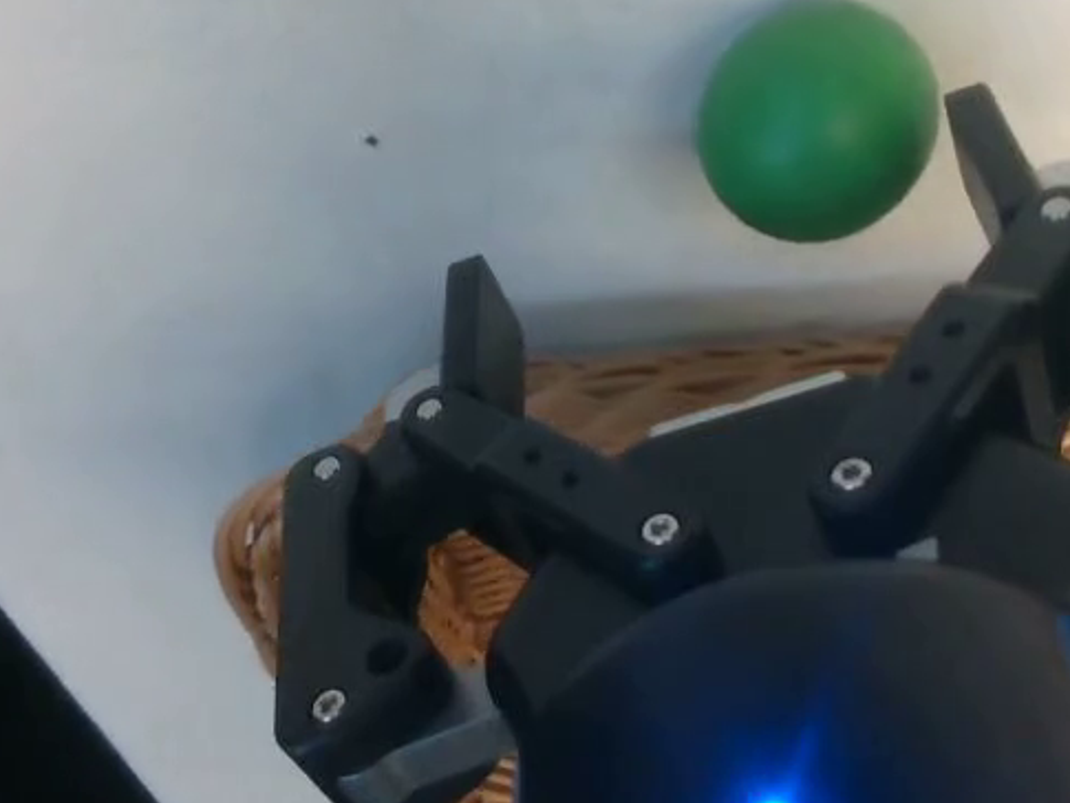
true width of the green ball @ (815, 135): 4.3 centimeters
